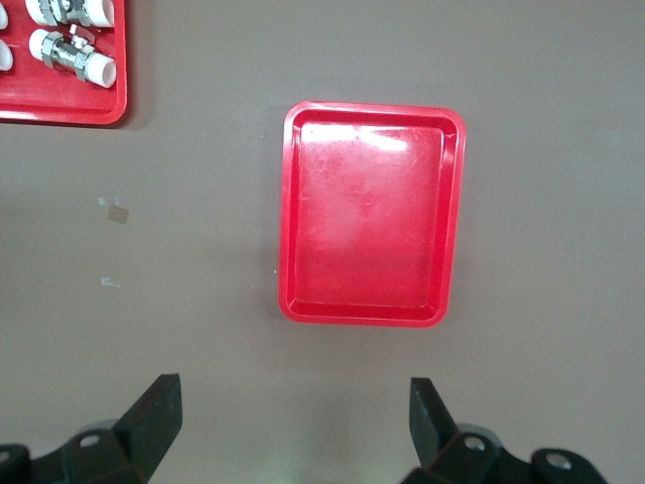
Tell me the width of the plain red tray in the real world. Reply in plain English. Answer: The plain red tray has a width of 26.3 centimeters.
